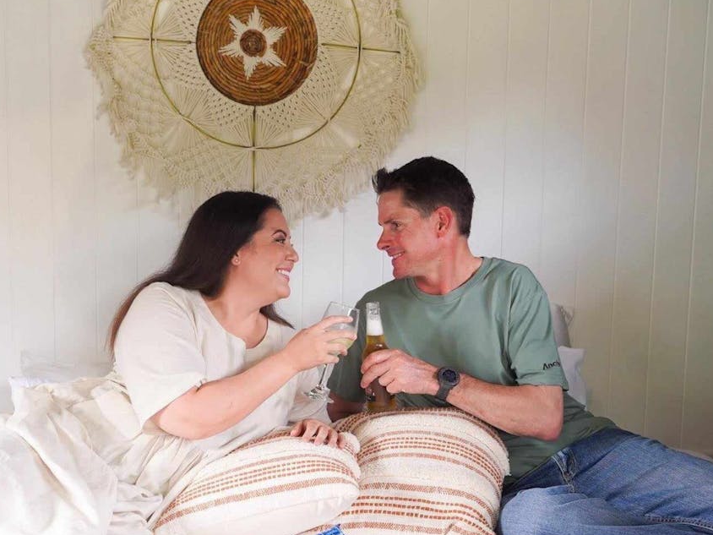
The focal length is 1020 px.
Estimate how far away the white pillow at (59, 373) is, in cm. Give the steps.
Opposite edges: (9, 384), (109, 364)
True size ≈ 28.3 cm
Apparent size = √((109 − 9)² + (384 − 364)²) = 102 px
Depth = focal length × true size ÷ apparent size = 1020 × 28.3 ÷ 102 = 283.0 cm
